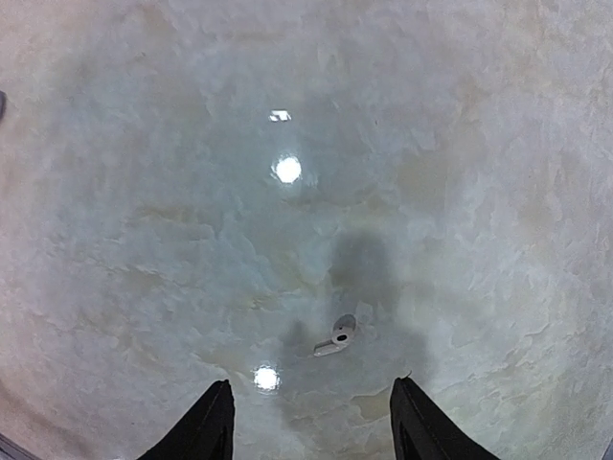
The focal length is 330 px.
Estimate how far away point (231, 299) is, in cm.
22.6
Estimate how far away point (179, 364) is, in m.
0.229
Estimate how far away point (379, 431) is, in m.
0.226
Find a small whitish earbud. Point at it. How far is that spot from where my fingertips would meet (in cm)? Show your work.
Where the fingertips would meet: at (311, 397), depth ≈ 9.3 cm
Small whitish earbud: at (343, 331), depth ≈ 21.7 cm
Forward = object depth − fingertip depth = 21.7 − 9.3 = 12.4 cm
Right of the fingertips ≈ 2.3 cm
Down from the fingertips ≈ 1.8 cm
Total distance = √(forward² + right² + down²) = √(12.4² + 2.3² + 1.8²) = 12.7 cm
